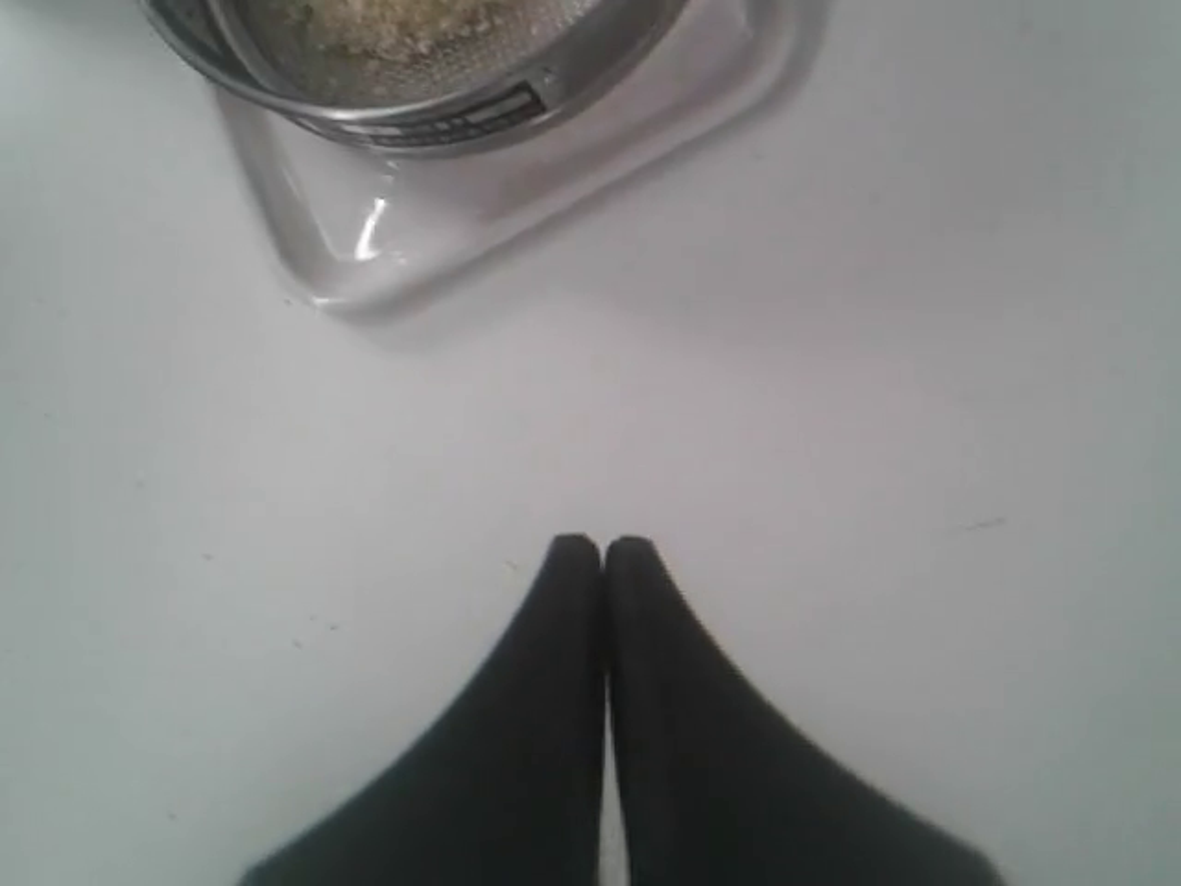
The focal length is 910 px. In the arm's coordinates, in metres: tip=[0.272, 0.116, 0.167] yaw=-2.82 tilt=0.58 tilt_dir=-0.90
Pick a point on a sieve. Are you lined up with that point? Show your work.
Sieve: at (519, 65)
Where the gripper would land: (693, 603)
Offset right in the picture ~ -0.046 m
Offset up in the picture ~ 0.153 m
Picture right, in the arm's axes = (cos(yaw), sin(yaw)) = (cos(-2.82), sin(-2.82)) = (-0.949, -0.316)
Picture up, in the arm's axes = (-sin(yaw), cos(yaw)) = (0.316, -0.949)
Move = offset right * picture right + offset up * picture up = -0.046 * (-0.949, -0.316) + 0.153 * (0.316, -0.949) = (0.092, -0.131) m
Goal = tip + move = (0.272, 0.116) + (0.092, -0.131) = (0.364, -0.015) m
Length of the move = sqrt(0.092**2 + (-0.131)**2) = 0.160 m
Lined up (within 0.02 m)? 0.160 >= 0.02, so no
